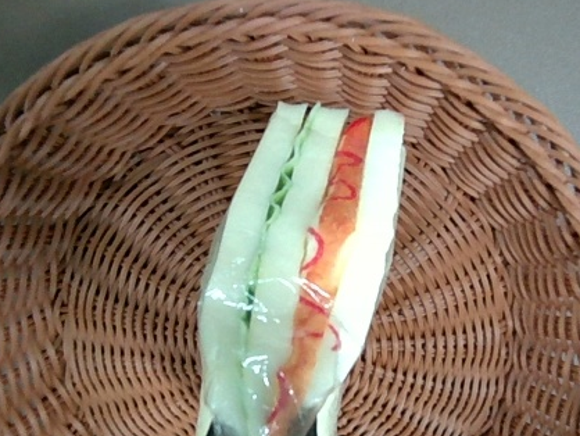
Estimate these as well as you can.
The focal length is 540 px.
Is the wrapped sandwich at (303,272) at less than 9 cm from the camera?
=> no
Give a pixel on the basket, and its distance along the optical axis in centimeters.
=> (58,283), 26.3 cm
